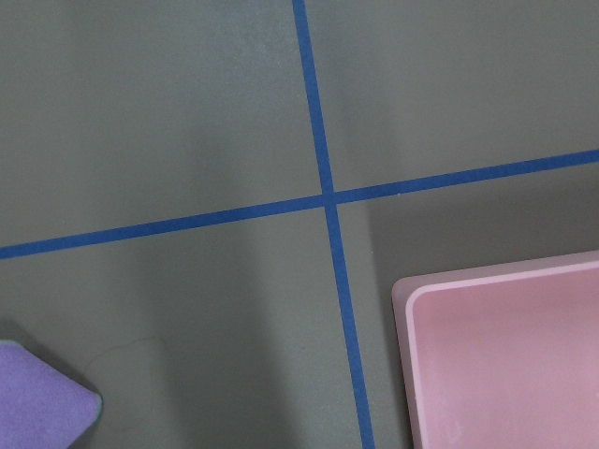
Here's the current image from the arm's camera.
Judge whether pixel (95, 259) lies more than 800 millimetres away from the camera. (Y/N)
N
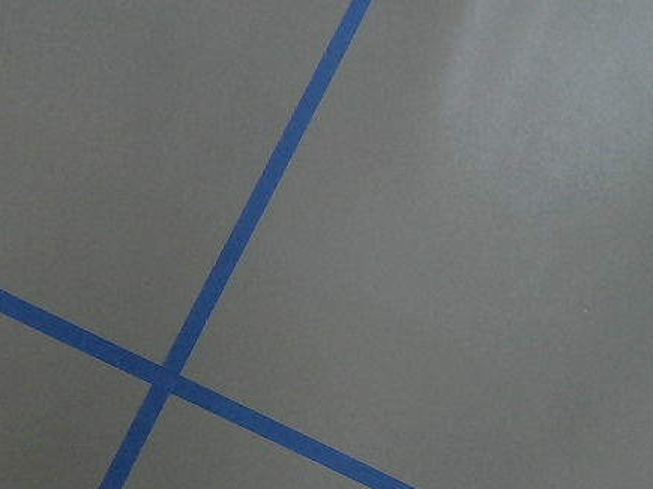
Judge whether pixel (173, 182) lies more than 670 millimetres away from the camera. (Y/N)
N
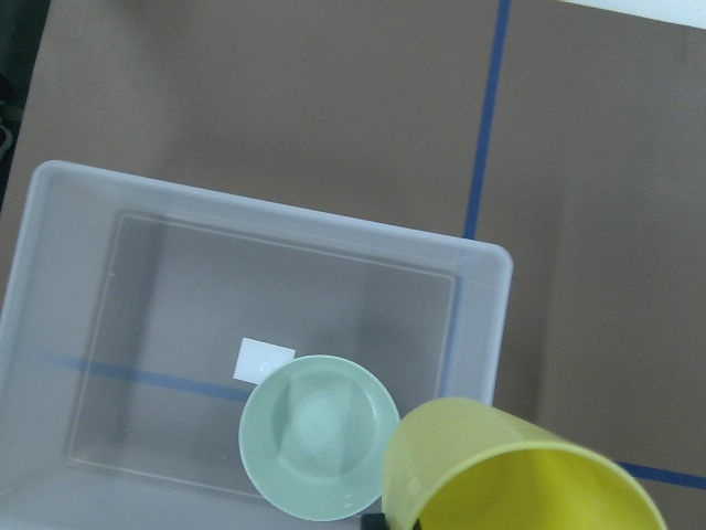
Judge whether pixel (154, 383) lies more than 600 millimetres away from the camera. (Y/N)
N
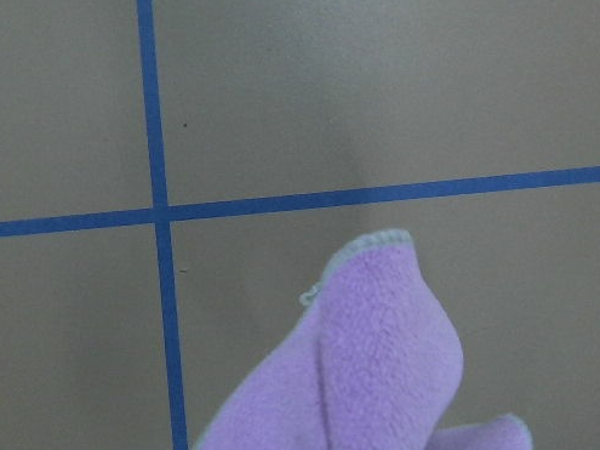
Judge whether pixel (386, 182) lies more than 200 millimetres away from the camera. (Y/N)
Y
